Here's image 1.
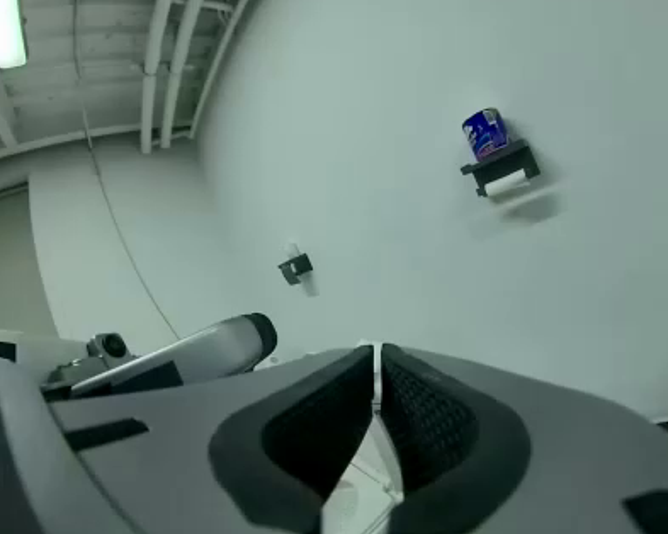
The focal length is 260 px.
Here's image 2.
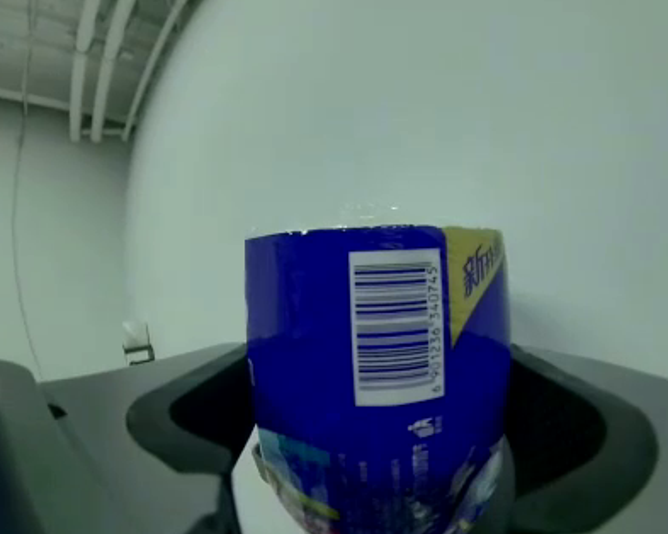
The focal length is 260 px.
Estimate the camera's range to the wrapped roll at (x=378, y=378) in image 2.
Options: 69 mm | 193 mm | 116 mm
69 mm
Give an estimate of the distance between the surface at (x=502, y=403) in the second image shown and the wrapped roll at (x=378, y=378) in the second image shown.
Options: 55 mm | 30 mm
55 mm
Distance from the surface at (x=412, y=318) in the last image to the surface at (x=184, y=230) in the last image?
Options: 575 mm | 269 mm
575 mm
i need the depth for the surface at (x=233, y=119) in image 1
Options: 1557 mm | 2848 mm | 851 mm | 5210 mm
1557 mm
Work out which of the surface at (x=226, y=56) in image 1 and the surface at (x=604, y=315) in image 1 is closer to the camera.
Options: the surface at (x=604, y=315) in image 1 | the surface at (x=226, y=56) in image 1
the surface at (x=604, y=315) in image 1
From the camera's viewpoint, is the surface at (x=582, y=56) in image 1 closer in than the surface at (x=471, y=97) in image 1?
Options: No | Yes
Yes
